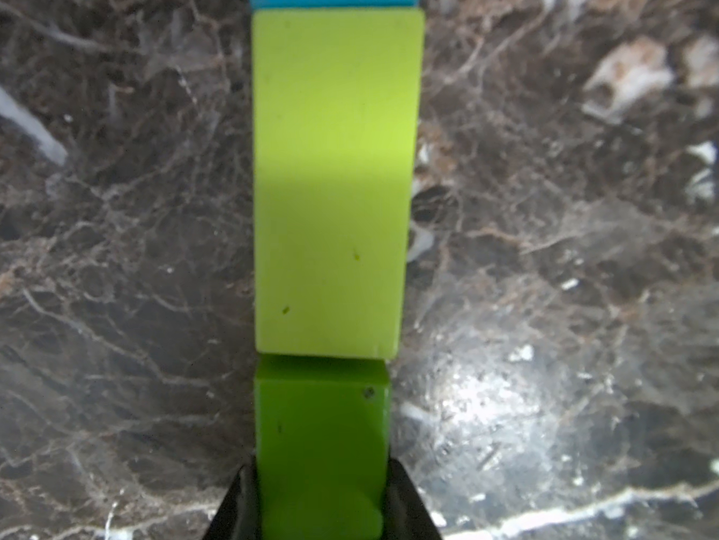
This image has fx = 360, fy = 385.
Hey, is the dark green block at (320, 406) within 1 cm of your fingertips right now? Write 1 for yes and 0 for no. 0
